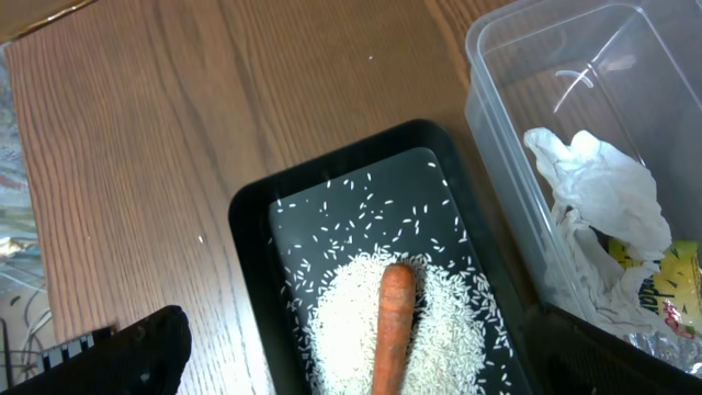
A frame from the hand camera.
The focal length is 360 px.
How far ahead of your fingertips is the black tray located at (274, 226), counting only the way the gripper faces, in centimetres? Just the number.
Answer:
20.4
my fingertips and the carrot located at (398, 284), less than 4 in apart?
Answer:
No
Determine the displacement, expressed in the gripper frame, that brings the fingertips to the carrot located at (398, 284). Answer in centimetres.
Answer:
3.4 to the right, 10.3 down and 14.1 forward
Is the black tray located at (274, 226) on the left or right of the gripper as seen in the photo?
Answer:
left
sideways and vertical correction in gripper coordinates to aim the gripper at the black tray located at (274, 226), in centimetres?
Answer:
7.0 to the left and 9.1 down
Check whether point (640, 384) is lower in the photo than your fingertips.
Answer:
Yes
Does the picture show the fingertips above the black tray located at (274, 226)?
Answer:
No
